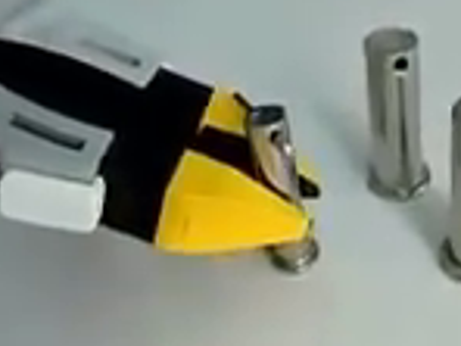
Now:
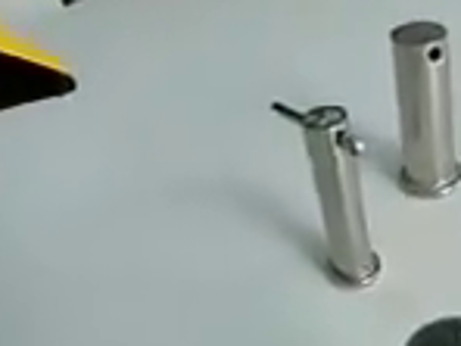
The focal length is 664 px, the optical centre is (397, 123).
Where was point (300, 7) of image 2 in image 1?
out of view
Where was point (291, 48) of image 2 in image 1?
[322, 27]
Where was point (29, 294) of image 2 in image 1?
[24, 227]
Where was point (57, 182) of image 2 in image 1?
hidden
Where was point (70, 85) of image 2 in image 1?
moved
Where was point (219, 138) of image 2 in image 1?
hidden
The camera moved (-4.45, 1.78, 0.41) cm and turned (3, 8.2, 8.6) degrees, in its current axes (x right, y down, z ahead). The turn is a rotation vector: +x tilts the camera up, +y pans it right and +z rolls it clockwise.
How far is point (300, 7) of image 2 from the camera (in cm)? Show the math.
Same point in image 1: out of view, so can't triangulate
Estimated depth ≈ 42.3 cm
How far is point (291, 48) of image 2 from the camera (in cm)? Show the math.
Same point in image 1: (322, 27)
Lens distortion: small
With the camera's turn undone = (322, 27) rotated by (-3, -8.2, -8.6) degrees = (213, 80)
Disparity in x = 213 - 291 = -78 px
Pixels from centre = 213 - 397 = -184 px
Depth = (focal length * move right - pixels from centre * move ahead) / disparity = (664 * (-4.45) - (-184) * 0.41) / (-78) = (-2954.8 - (-75.44)) / (-78) = -2879.36 / (-78) = 36.9 cm
